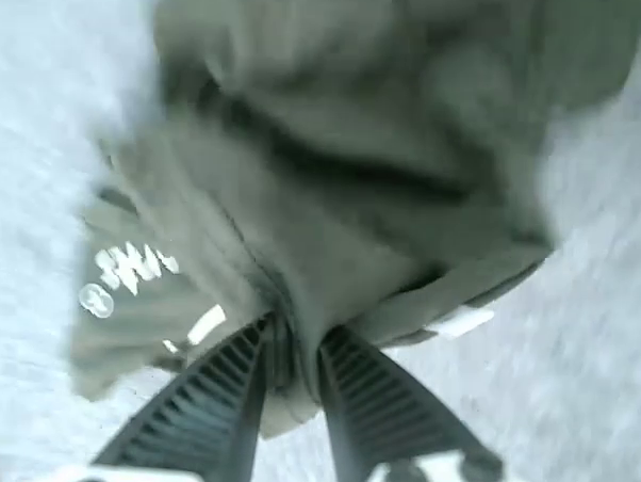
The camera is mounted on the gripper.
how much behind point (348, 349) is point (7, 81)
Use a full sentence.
Depth-wise, point (7, 81) exceeds point (348, 349) by 13.2 cm.
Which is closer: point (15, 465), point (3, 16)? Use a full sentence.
Out of point (15, 465) and point (3, 16), closest to the camera is point (3, 16).
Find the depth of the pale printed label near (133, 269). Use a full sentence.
The estimated depth of the pale printed label near (133, 269) from the camera is 23.8 cm.
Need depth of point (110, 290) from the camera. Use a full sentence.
By my estimate, point (110, 290) is 24.6 cm from the camera.
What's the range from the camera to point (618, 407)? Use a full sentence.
The distance from the camera to point (618, 407) is 23.0 cm.
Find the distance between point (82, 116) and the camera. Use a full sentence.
Point (82, 116) has a depth from the camera of 24.5 cm.
